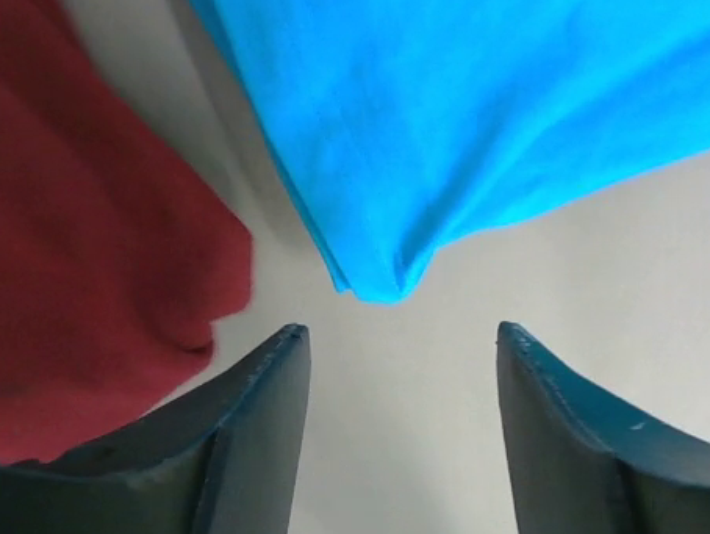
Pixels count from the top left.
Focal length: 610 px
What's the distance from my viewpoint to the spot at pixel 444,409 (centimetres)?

roughly 27.3 cm

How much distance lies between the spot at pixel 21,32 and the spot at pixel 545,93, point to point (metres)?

roughly 0.145 m

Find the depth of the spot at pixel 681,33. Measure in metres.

roughly 0.193 m

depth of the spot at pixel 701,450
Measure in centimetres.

roughly 7.3 cm

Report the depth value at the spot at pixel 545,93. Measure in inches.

roughly 7.5 in

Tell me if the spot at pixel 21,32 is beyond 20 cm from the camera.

no

